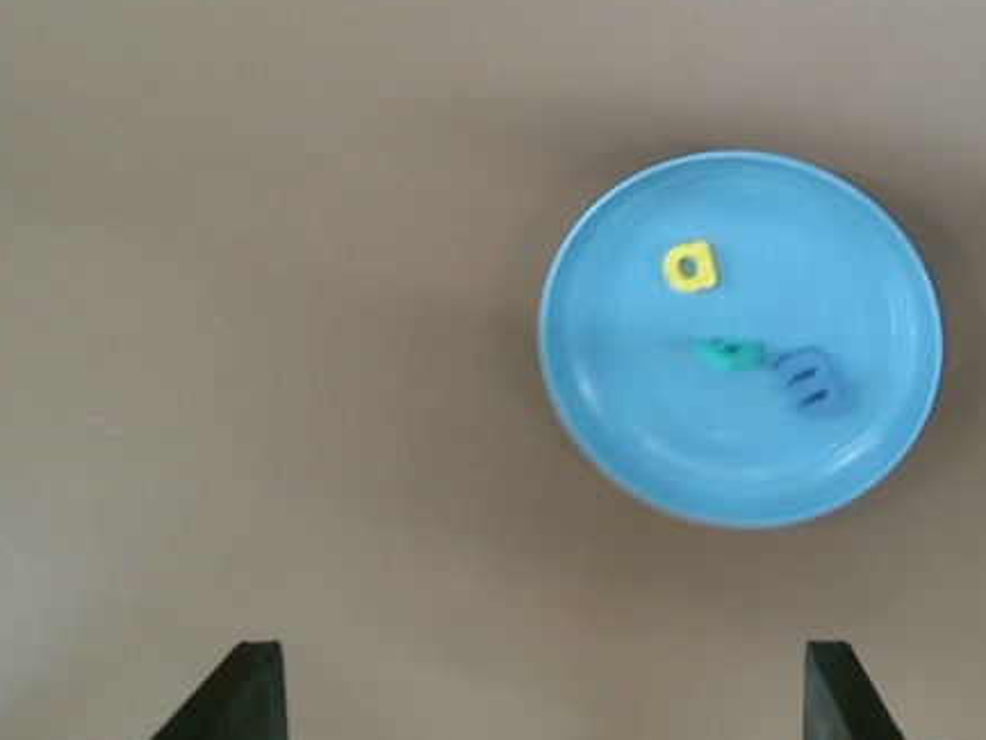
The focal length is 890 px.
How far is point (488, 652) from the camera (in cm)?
56.7
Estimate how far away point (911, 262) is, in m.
0.400
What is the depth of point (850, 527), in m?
0.477
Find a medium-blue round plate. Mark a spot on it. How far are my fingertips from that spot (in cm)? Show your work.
Where the fingertips would meet: pixel (548, 660), depth ~ 16.4 cm
Medium-blue round plate: pixel (711, 442), depth ~ 47.0 cm
Ahead = object depth - fingertip depth = 47.0 - 16.4 = 30.6 cm
Right of the fingertips ~ 6.8 cm
Down from the fingertips ~ 0.0 cm
Straight-line distance = sqrt(ahead**2 + right**2 + down**2) = sqrt(30.6**2 + 6.8**2 + 0.0**2) = 31.3 cm
